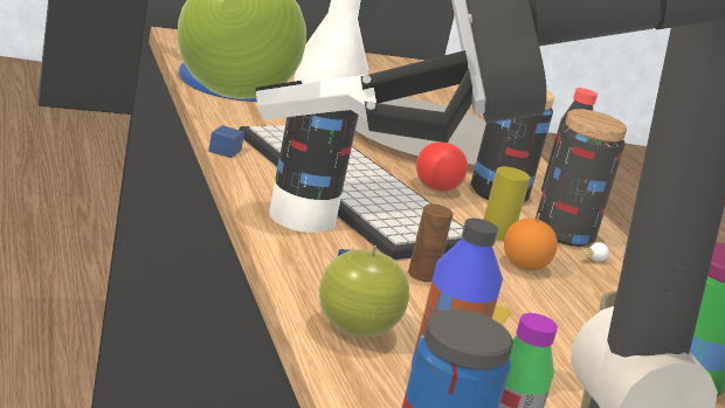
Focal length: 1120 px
distance to the block seen at x=226, y=142 minus distance to the jar seen at x=451, y=400	0.59 m
distance to the point at x=250, y=122 minus distance to the point at x=317, y=59	0.36 m
the cylinder seen at x=506, y=199 camera distance	1.31 m
